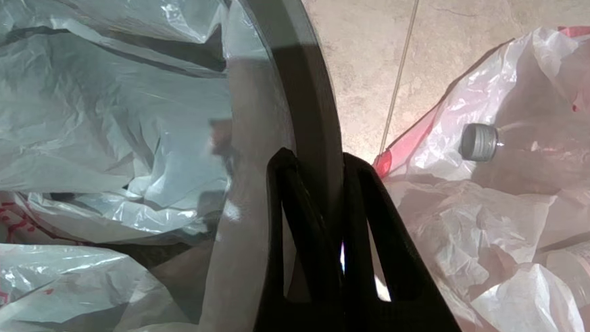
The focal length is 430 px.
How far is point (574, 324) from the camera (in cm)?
14.0
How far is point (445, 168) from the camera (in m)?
0.33
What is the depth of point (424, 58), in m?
0.36
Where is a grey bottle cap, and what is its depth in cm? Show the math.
Position in the image: (478, 145)
Edge pixels: (475, 161), (481, 124)
Span in pixels = sqrt((481 - 475)**2 + (161 - 124)**2) = 37 px
Physical span ~ 2.9 cm
Distance = focal length * physical span / span in pixels = 430 * 2.9 / 37 = 33.7 cm
